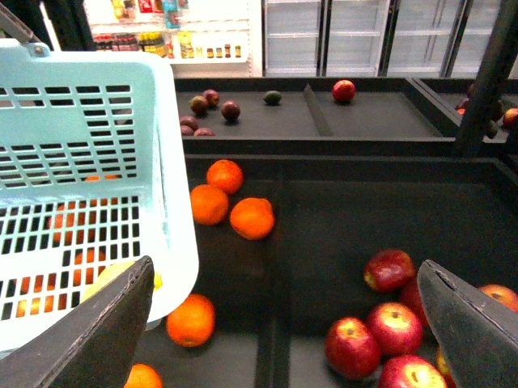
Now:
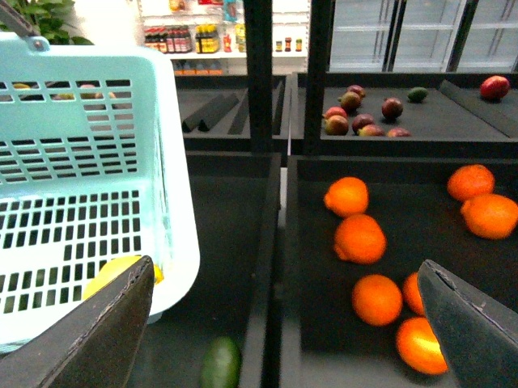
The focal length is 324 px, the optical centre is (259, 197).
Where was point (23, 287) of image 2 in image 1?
[21, 293]
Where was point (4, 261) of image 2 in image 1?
[3, 267]
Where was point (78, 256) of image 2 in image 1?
[76, 262]
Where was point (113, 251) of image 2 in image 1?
[112, 257]
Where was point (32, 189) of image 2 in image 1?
[31, 195]
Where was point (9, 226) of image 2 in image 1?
[8, 232]
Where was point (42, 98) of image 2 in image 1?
[42, 103]
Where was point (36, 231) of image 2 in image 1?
[34, 237]
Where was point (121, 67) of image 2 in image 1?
[121, 73]
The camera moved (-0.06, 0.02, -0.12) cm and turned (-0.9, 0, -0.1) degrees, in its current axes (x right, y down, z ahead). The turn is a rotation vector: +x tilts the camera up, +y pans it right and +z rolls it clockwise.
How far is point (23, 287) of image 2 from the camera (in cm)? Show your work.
Match in image 1: (21, 293)
Lens distortion: small
Corrected for the turn = (21, 293) rotated by (0.9, 0, 0.1) degrees = (22, 287)
Disparity in x = 22 - 23 = -1 px, too small to triangulate
Depth by eye ~ 36.1 cm
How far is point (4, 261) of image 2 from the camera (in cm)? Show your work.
Match in image 1: (3, 267)
Lens distortion: small
Corrected for the turn = (3, 267) rotated by (0.9, 0, 0.1) degrees = (4, 261)
Disparity in x = 4 - 4 = 0 px, too small to triangulate
Depth by eye ~ 38.1 cm
